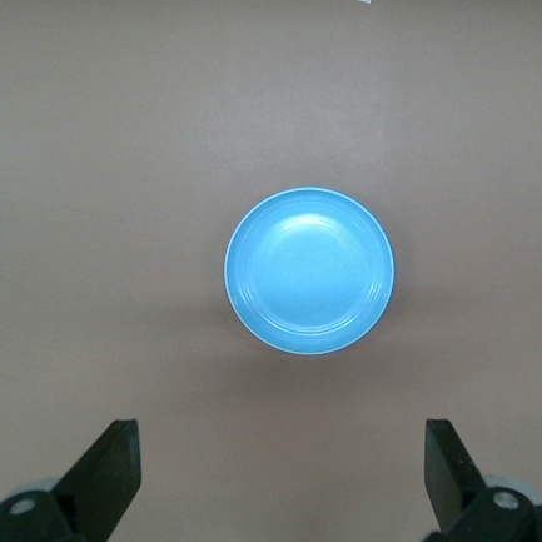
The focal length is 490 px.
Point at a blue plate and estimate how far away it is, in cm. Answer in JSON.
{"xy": [308, 265], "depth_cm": 58.6}
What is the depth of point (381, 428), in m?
0.612
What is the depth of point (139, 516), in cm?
62.0
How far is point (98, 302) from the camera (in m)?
0.593
